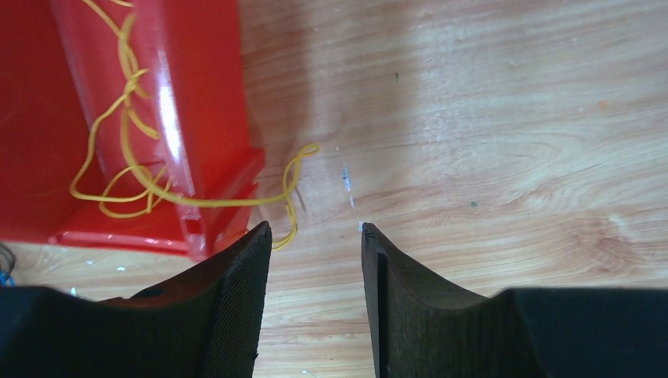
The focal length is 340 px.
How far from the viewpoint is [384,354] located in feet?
0.305

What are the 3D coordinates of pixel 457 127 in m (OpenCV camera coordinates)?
(0.064, -0.030, 0.170)

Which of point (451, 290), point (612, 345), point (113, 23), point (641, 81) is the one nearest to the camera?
point (612, 345)

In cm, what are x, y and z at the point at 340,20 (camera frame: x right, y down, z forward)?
(0.5, -7.8, 15.8)

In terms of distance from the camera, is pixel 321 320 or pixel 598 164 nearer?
pixel 598 164

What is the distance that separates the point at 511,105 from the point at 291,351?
0.230 m

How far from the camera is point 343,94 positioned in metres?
0.172

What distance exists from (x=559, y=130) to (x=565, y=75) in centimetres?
2.6

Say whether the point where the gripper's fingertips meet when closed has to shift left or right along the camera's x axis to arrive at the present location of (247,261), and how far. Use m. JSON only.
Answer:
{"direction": "left", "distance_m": 0.020}

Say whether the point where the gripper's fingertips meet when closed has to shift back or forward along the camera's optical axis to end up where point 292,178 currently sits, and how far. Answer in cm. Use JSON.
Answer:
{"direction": "forward", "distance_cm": 4.8}

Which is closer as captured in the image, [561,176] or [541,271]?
[561,176]

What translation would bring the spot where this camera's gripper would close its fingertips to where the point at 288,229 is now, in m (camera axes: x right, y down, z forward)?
(-0.021, 0.007, 0.065)

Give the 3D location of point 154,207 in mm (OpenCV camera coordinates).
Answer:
(-103, 12, 196)

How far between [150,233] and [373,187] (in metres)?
0.124

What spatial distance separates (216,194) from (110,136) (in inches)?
4.58

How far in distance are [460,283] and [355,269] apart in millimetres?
66

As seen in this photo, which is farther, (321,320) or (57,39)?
(321,320)

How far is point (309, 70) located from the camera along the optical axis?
170 millimetres

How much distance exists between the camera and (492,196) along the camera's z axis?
18.3 cm

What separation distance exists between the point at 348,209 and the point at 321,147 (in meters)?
0.041

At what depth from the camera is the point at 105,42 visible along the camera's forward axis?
177 mm

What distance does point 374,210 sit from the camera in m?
0.198

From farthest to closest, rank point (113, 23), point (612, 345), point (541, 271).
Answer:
1. point (541, 271)
2. point (113, 23)
3. point (612, 345)

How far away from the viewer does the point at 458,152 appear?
0.176 m

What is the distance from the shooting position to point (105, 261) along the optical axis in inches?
10.00

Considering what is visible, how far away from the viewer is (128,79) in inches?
7.17

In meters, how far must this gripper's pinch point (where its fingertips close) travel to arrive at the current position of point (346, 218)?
0.056
